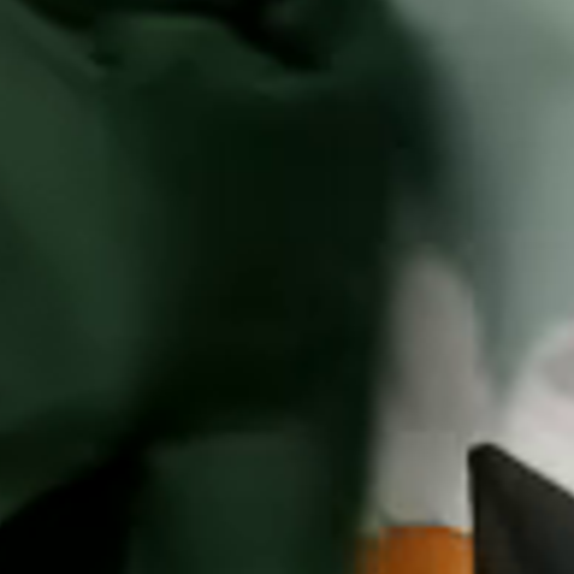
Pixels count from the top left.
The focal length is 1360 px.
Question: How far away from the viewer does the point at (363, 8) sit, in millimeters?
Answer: 170

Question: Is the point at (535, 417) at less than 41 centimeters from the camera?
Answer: Yes

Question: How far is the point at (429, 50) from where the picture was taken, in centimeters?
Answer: 17

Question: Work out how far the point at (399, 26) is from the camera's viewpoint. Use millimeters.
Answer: 171

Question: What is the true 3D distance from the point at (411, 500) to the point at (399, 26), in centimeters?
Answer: 8

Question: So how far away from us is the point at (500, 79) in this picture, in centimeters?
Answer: 16

